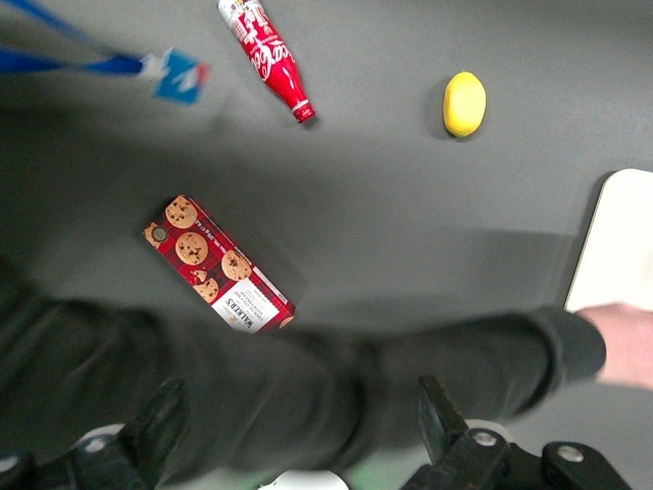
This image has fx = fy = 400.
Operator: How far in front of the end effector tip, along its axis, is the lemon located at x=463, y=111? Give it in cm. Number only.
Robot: 34.7
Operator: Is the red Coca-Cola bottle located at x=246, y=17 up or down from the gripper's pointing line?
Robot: up
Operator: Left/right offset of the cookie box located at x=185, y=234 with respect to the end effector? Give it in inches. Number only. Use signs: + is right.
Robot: -6.2
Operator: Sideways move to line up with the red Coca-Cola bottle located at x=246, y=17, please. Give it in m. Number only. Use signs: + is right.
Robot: -0.082
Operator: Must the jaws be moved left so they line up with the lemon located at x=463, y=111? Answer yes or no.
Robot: no
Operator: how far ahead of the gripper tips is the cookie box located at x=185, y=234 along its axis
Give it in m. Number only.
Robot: 0.316
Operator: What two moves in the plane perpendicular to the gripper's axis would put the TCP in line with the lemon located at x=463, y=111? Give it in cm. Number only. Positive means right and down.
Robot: (17.7, -16.5)
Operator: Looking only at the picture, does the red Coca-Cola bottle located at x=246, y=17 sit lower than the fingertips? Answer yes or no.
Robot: no
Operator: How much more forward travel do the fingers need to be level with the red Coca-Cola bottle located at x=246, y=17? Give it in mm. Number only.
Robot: 342
